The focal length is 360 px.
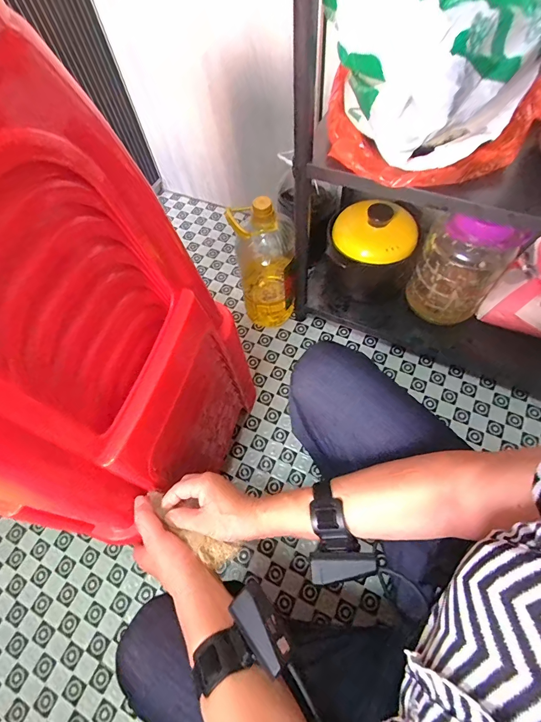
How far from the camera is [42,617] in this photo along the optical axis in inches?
28.45

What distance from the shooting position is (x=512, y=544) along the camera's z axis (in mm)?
224

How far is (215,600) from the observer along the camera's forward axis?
1.241 feet

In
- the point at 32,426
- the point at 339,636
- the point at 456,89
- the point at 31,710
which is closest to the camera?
the point at 32,426

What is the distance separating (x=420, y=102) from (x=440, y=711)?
0.491m

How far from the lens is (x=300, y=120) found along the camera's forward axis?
0.523m

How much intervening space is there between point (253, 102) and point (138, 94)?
366mm

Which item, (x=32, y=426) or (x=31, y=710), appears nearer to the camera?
(x=32, y=426)

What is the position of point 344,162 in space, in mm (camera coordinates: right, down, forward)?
(113, -301, 542)

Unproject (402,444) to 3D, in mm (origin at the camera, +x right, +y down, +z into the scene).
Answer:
(152, 96, 410)

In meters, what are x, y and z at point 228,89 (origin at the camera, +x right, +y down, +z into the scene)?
(-0.105, -0.683, 0.894)

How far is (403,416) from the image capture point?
1.374 ft

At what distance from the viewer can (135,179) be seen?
1.170 ft

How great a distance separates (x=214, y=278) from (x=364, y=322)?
1.562ft

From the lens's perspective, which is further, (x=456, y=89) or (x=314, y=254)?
(x=314, y=254)

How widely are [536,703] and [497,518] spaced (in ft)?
0.390

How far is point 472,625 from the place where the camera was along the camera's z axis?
0.721 ft

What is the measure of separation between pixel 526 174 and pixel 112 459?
697mm

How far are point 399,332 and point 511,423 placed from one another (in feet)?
1.095

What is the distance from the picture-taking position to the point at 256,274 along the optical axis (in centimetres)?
100.1

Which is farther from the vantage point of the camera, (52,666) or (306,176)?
(52,666)

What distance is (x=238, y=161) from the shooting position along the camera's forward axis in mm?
1066

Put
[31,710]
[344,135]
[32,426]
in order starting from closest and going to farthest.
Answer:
1. [32,426]
2. [344,135]
3. [31,710]
